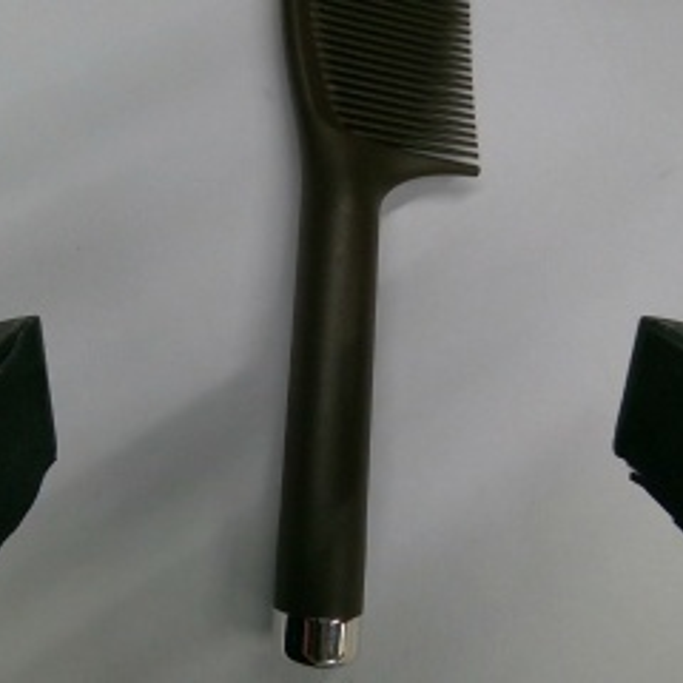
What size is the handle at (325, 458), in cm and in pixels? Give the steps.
Real size ≈ 9.7 cm
Edge pixels: (318, 624), (338, 175)
Size in the image = √((338 - 318)² + (624 - 175)²) = 449 px
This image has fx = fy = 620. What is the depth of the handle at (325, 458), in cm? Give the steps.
Distance = focal length · real size / size in the image = 620 · 9.7 / 449 = 13.4 cm
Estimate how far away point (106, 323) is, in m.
0.143
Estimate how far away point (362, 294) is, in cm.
13.9
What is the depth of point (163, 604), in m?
0.138
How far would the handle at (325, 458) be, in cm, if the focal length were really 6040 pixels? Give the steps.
Distance = focal length · real size / size in the image = 6040 · 9.7 / 449 = 130.5 cm
